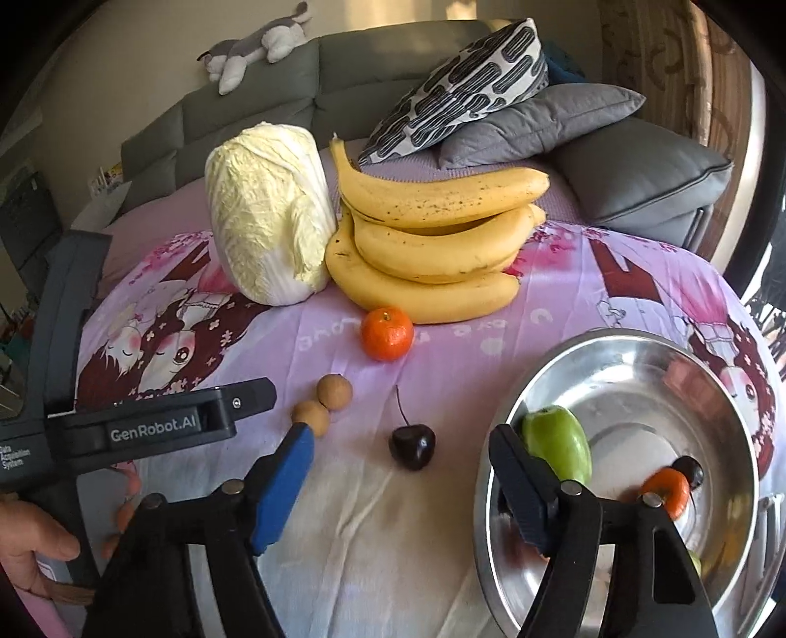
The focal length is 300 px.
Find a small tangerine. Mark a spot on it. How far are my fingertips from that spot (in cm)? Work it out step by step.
Where the fingertips would meet: at (401, 429), depth ≈ 12.9 cm
Small tangerine: at (387, 334), depth ≈ 21.1 cm
Forward = object depth - fingertip depth = 21.1 - 12.9 = 8.2 cm
Right of the fingertips ≈ -0.9 cm
Down from the fingertips ≈ -4.5 cm
Total distance = √(forward² + right² + down²) = √(8.2² + (-0.9)² + (-4.5)²) = 9.4 cm
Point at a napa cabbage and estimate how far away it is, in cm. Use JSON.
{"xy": [269, 216], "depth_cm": 18.7}
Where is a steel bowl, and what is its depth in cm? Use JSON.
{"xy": [639, 354], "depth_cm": 17.4}
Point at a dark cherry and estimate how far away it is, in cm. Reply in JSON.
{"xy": [412, 446], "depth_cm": 16.7}
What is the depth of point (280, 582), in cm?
12.8
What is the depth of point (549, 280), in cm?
26.7
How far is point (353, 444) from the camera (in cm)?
18.8
